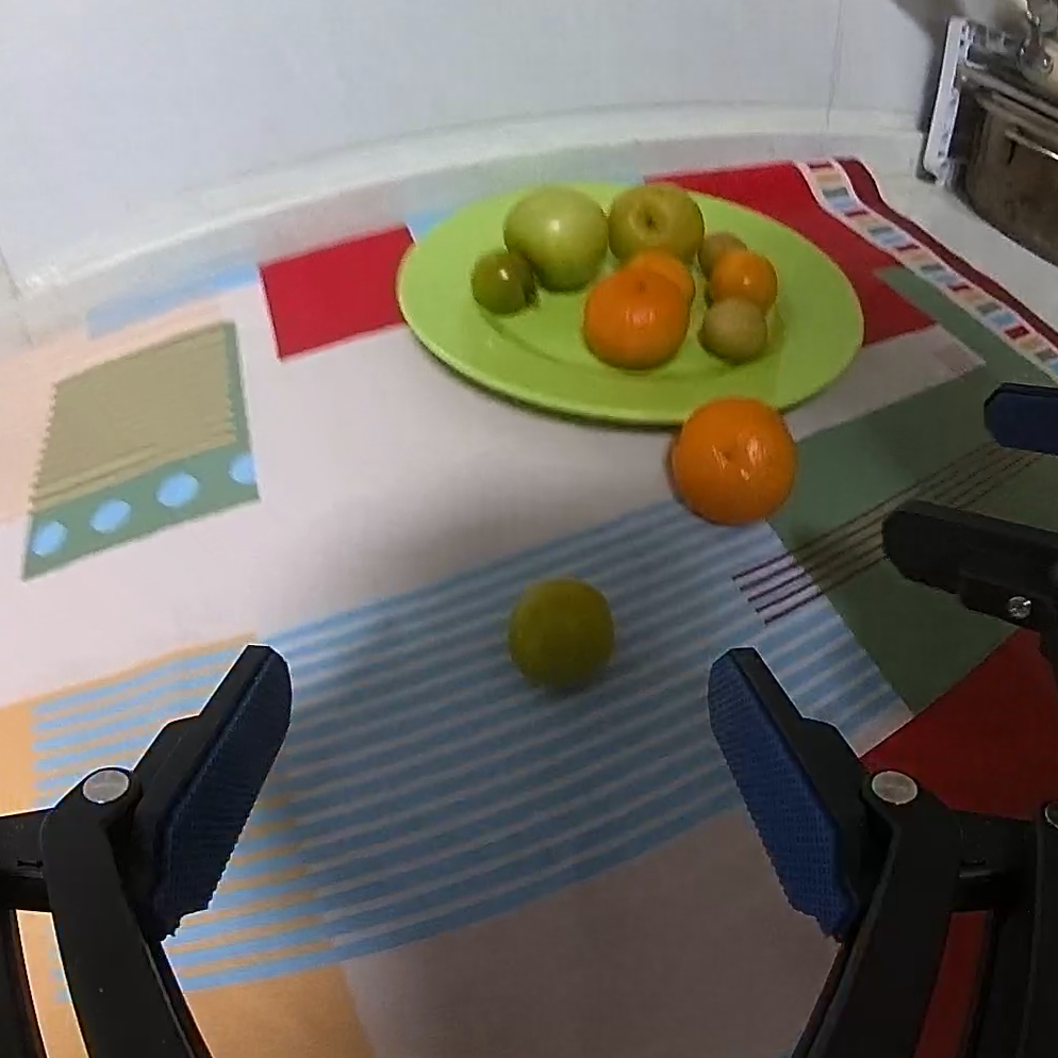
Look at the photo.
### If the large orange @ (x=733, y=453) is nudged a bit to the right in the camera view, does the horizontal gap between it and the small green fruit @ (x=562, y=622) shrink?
No

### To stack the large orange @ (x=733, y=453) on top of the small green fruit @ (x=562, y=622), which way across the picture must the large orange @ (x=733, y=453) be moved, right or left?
Left

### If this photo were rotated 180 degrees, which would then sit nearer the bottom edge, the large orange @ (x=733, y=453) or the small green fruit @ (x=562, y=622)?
The large orange

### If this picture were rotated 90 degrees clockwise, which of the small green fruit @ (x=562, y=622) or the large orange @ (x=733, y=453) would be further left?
The small green fruit

